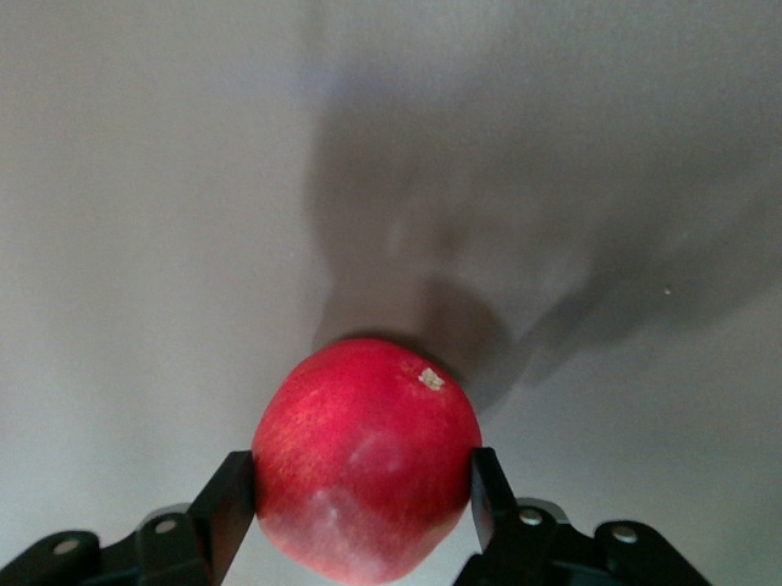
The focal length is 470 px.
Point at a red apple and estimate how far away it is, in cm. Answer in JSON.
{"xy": [368, 434], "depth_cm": 13.5}
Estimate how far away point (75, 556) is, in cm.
9.8
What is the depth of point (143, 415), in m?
0.245
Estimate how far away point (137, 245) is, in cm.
18.3
